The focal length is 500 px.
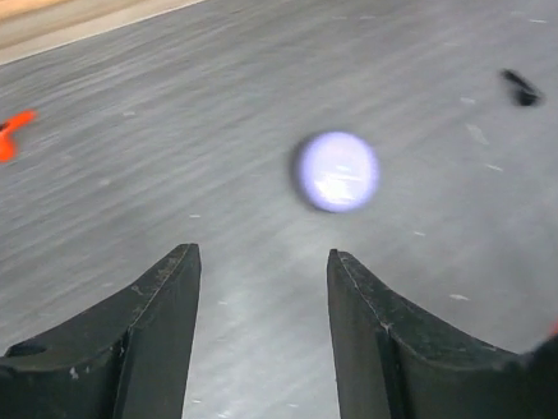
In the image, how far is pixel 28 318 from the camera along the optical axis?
26.1cm

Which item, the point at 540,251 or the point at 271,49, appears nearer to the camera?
the point at 271,49

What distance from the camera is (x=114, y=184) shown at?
0.280 m

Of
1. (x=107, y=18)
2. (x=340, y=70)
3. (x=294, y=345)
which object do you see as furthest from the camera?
(x=340, y=70)

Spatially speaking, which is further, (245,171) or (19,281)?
(245,171)

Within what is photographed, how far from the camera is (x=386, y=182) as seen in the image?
329 mm

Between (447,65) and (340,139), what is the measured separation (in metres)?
0.113

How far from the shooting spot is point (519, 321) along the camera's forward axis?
0.347m

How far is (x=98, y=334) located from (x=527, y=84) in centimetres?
36.4

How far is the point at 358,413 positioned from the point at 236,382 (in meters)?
0.207

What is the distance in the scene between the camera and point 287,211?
1.009 ft

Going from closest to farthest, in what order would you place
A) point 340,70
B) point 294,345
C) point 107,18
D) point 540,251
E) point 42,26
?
point 42,26
point 107,18
point 294,345
point 340,70
point 540,251

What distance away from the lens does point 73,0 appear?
23.8cm

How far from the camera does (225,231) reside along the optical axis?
0.969 ft

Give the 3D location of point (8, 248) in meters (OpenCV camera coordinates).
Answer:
(-0.144, 0.021, 0.261)

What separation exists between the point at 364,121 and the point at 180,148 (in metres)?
0.121

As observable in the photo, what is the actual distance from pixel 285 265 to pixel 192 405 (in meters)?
0.095

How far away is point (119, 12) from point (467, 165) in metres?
0.245

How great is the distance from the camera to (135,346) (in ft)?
0.252

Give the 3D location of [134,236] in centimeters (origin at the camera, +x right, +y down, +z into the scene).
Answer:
(-8.1, 1.5, 28.0)

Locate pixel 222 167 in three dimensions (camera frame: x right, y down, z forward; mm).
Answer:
(-34, -25, 299)

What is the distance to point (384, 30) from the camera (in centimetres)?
34.0
